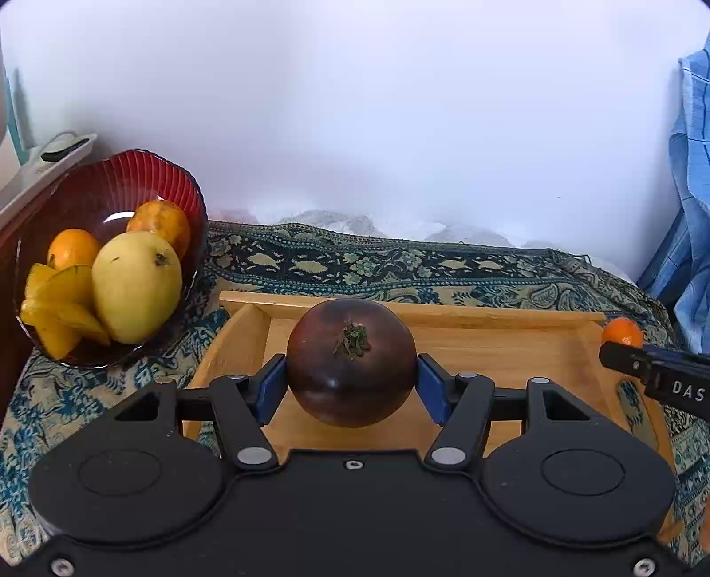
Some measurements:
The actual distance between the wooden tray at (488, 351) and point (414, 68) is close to 314mm.
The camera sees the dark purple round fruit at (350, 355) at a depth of 131mm.
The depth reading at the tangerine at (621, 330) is 174mm.
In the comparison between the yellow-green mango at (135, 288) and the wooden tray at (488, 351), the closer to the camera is the yellow-green mango.
